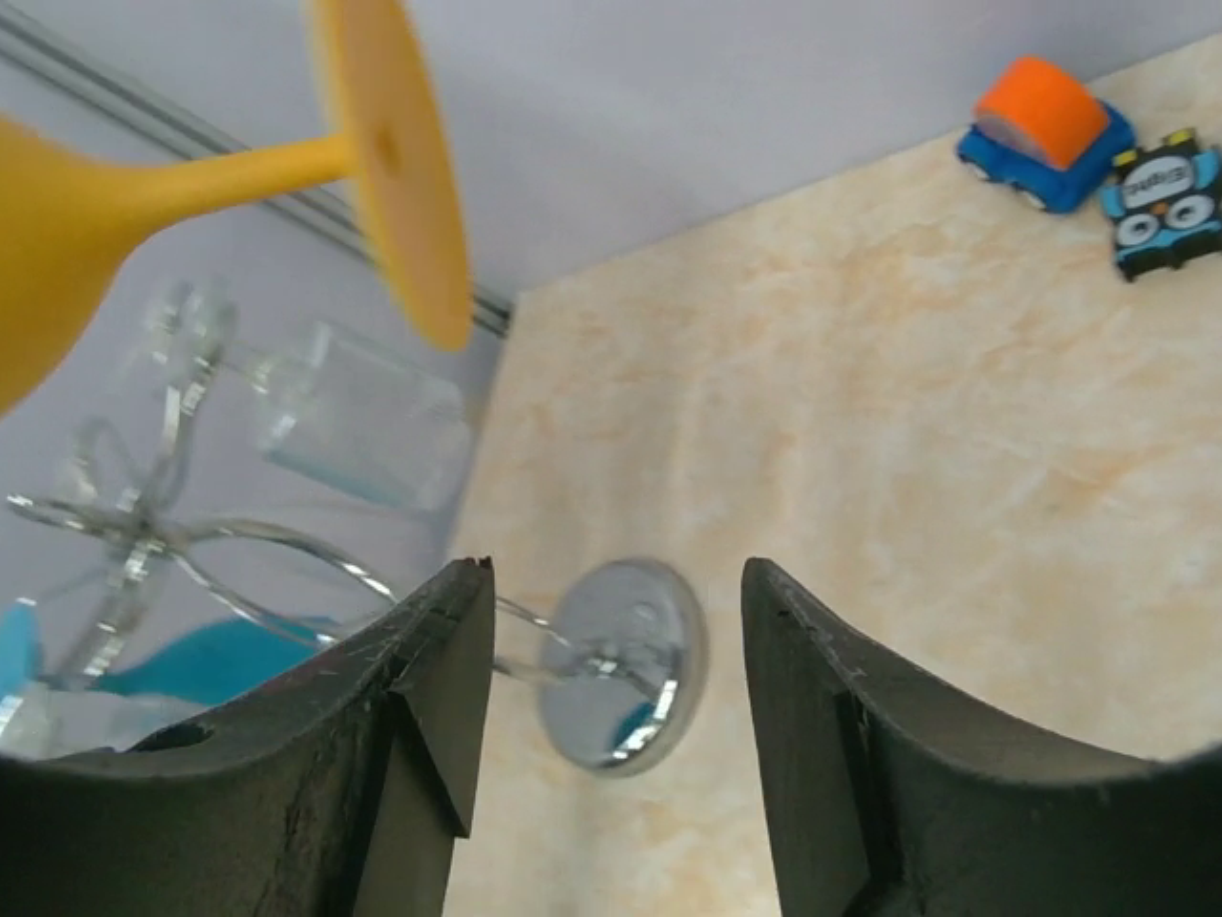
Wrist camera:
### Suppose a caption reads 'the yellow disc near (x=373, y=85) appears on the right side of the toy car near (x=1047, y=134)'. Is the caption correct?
No.

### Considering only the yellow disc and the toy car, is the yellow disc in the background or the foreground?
The foreground.

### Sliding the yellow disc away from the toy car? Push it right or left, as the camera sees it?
Left.

